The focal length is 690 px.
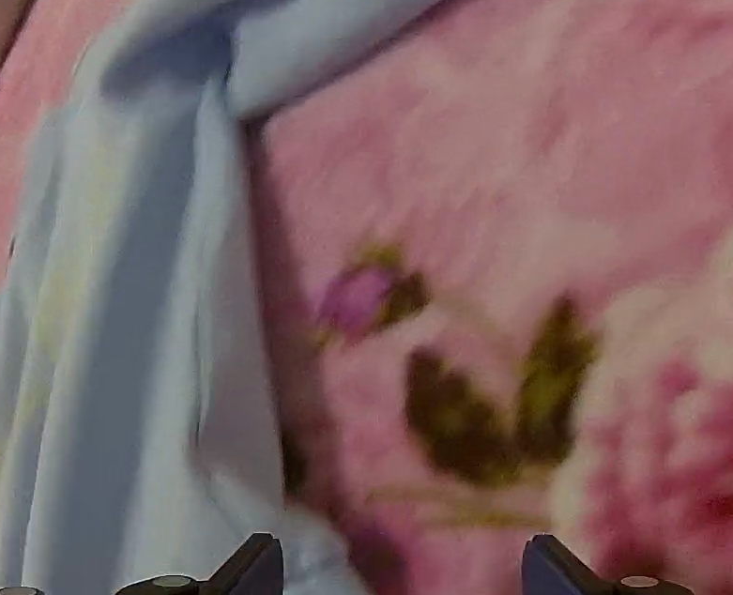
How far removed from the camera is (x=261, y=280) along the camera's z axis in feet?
0.96

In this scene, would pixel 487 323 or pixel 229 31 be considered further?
pixel 229 31

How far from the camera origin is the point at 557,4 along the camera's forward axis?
21.7cm

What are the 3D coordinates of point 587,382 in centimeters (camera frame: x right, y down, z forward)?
(6.2, 2.3, 18.9)

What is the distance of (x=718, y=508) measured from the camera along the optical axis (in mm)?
155

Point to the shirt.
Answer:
[133,343]

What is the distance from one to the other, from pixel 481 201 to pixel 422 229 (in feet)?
0.08

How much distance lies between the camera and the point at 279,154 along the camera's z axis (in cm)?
30.4

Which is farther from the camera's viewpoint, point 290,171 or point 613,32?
point 290,171

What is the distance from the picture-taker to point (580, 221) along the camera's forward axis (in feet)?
0.66

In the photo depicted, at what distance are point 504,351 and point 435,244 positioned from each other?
4.7 centimetres

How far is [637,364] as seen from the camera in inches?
7.07

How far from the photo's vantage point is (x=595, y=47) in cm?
20.5

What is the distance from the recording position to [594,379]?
0.19 meters

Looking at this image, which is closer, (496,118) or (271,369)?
(496,118)

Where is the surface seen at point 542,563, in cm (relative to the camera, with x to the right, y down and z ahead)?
(3.1, 4.6, 11.1)

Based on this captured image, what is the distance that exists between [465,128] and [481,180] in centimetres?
2.2

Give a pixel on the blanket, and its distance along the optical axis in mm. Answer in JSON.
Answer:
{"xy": [723, 106], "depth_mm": 172}

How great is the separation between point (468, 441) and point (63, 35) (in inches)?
20.99
